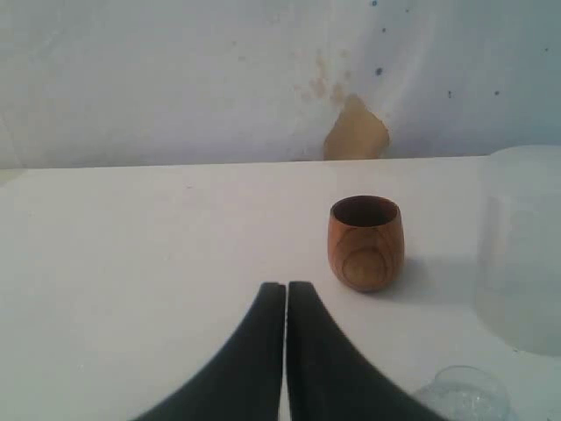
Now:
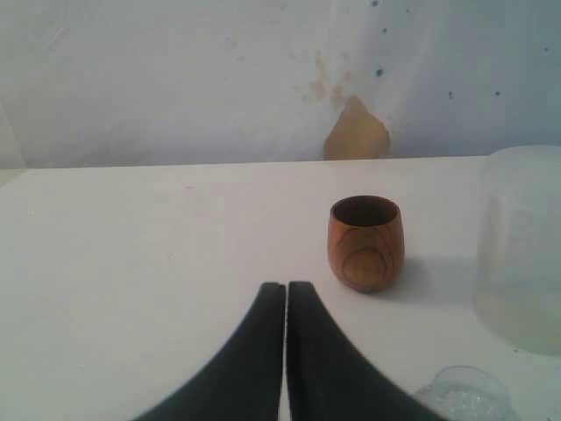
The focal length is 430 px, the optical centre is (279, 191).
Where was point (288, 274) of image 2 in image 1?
[288, 274]
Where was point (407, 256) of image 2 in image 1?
[407, 256]
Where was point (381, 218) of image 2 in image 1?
[381, 218]
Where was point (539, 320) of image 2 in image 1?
[539, 320]
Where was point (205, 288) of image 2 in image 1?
[205, 289]
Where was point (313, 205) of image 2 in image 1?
[313, 205]
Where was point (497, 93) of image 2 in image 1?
[496, 93]
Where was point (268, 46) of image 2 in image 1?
[268, 45]
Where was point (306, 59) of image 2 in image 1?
[305, 58]
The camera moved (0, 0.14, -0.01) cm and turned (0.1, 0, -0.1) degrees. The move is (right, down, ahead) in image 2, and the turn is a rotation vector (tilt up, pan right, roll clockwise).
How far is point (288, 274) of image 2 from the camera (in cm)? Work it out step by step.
Same point in image 1: (288, 274)
Lens distortion: small
Corrected for the turn = (288, 274) rotated by (-0.1, 0, 0.1) degrees = (288, 275)
Shift in y = 275 - 274 = 1 px, too small to triangulate
Depth by eye ≈ 46.9 cm
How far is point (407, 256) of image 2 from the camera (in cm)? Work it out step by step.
Same point in image 1: (407, 256)
Lens distortion: small
Corrected for the turn = (407, 256) rotated by (-0.1, 0, 0.1) degrees = (407, 257)
Shift in y = 257 - 256 = 1 px, too small to triangulate
Depth by eye ≈ 48.1 cm
